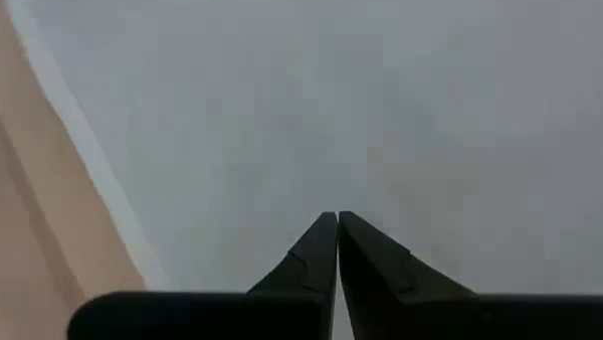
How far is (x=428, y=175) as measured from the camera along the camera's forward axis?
11.5cm

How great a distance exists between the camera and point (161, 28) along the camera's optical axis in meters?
0.137

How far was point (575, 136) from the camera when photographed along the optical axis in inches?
4.23

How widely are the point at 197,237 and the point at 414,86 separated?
10.1 centimetres

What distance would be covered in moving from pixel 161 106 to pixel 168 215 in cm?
4.5

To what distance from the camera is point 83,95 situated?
143mm

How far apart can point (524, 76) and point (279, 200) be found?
0.097m

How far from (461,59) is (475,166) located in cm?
3.8

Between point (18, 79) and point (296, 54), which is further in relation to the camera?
point (18, 79)

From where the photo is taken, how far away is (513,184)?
0.362ft

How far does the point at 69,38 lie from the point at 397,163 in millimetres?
153

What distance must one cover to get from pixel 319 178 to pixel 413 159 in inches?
1.37

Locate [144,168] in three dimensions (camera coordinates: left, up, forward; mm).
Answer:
(66, 1, 136)

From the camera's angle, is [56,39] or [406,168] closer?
[406,168]

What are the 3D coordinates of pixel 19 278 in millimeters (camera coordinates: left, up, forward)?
(127, -49, 146)

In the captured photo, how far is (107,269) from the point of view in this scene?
0.138 m

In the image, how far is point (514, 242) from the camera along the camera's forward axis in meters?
0.110

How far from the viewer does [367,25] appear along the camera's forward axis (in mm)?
121

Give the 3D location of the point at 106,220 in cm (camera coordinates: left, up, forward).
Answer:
(8.4, -2.2, 13.9)

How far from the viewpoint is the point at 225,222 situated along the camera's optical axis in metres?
0.128

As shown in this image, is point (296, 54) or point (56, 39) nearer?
point (296, 54)
